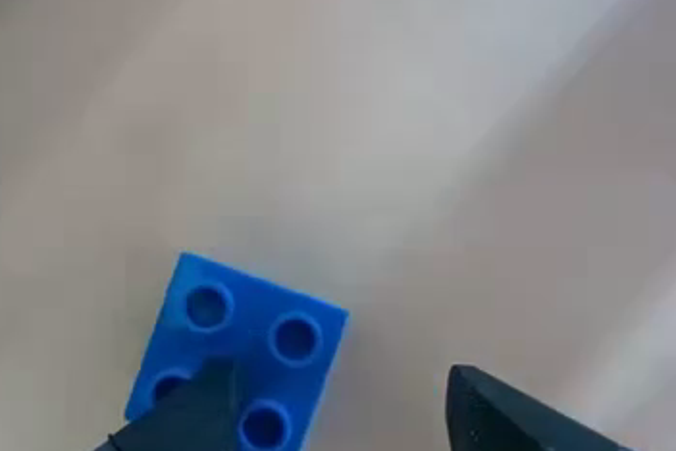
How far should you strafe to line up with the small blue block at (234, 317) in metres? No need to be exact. 0.02 to the left
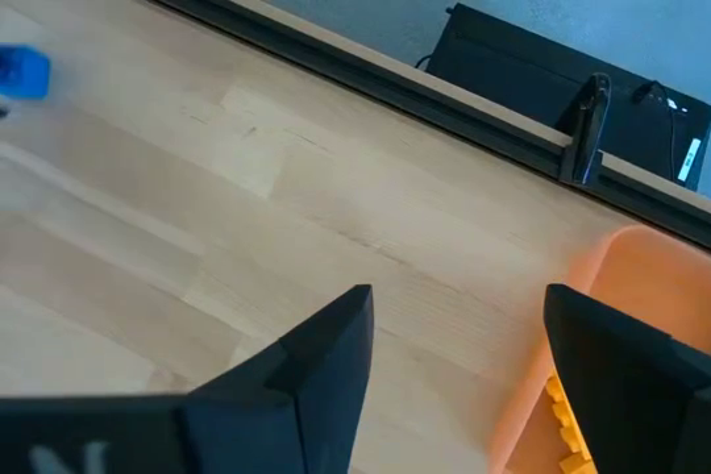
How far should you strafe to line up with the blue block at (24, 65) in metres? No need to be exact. 0.31 to the left
